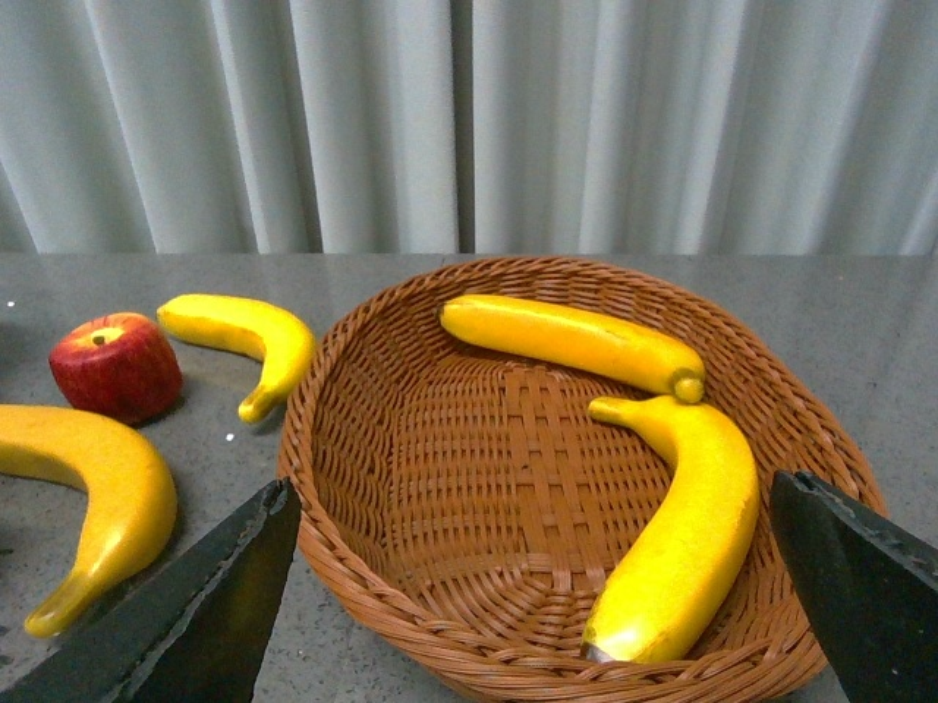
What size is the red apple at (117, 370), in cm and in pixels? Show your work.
True size ≈ 7.3 cm
Opposite edges: (92, 321), (142, 420)
Apparent size = √((142 - 92)² + (420 - 321)²) = 111 px
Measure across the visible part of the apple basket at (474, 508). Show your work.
True size ≈ 24.8 cm
Opposite edges: (281, 475), (875, 483)
Apparent size = √((875 - 281)² + (483 - 475)²) = 594 px
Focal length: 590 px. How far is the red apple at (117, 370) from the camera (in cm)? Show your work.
Distance = focal length × true size / apparent size = 590 × 7.3 / 111 = 38.8 cm
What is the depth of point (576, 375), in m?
0.41
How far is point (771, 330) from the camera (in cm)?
49.7
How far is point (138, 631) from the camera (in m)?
0.07
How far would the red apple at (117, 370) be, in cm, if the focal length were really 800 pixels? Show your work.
Distance = focal length × true size / apparent size = 800 × 7.3 / 111 = 52.6 cm
